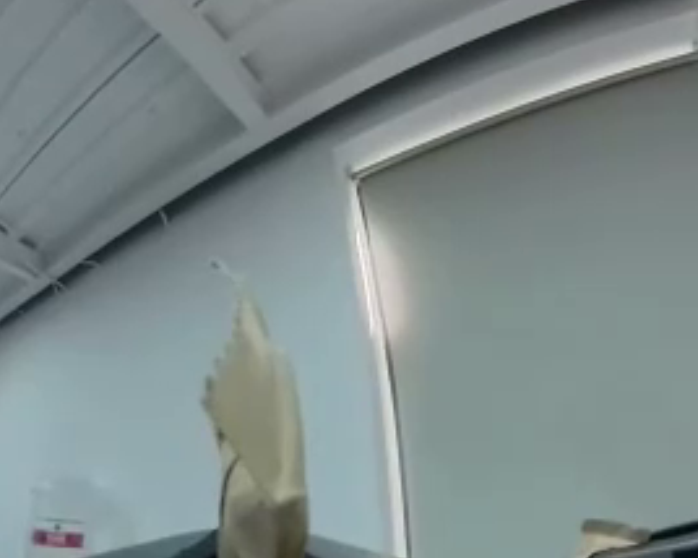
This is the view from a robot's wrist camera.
[request] Measure pixel (311, 222) to pixel (136, 222), straight line.
[A] 1.1 meters [B] 0.7 meters
[reply] [A] 1.1 meters
[request] What's the range from the camera to pixel (311, 222)?
[A] 3.0 meters [B] 0.8 meters [C] 0.4 meters [D] 1.5 meters
[reply] [D] 1.5 meters
[request] How far is pixel (157, 303) from where the picture was taken?
[A] 1.7 meters [B] 0.8 meters [C] 1.2 meters
[reply] [A] 1.7 meters
